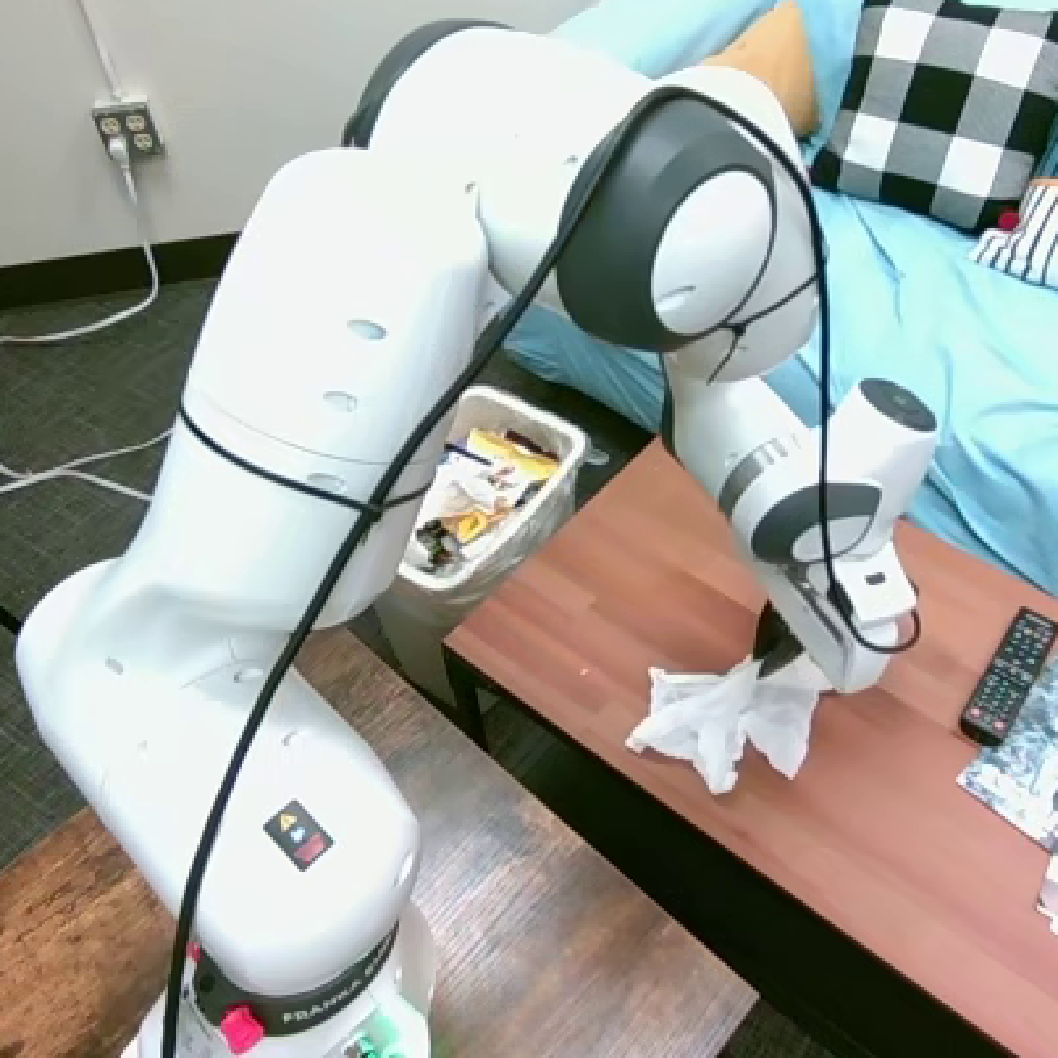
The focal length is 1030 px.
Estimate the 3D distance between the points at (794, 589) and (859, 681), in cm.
10.0
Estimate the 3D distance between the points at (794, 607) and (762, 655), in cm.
9.0
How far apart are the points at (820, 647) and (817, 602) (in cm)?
3.9
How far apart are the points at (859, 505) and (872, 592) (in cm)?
11.5
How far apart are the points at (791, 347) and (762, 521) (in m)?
0.204
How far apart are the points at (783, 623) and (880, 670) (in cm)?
11.6
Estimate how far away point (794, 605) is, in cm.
92.7
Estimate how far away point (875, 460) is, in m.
0.770
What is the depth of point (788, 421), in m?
0.791
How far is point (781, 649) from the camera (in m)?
0.968
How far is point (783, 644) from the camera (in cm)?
96.3
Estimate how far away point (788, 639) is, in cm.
95.4
